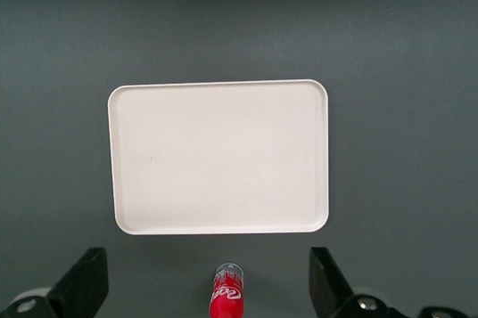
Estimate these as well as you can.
Input: How much do I need to move up or down, in my own frame, to center the gripper on the bottle?
Output: 237mm down.
Input: In the left-right direction, how far is the bottle from the fingers?
Output: Estimate: 9mm right.
Input: If the hand keeps moving straight where it points, how far until the fingertips are level with the bottle?
Output: That'd be 329mm.
